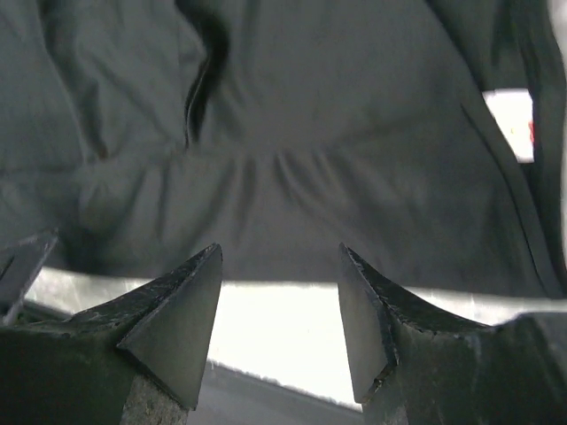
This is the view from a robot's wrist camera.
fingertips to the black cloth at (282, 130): 101 millimetres.
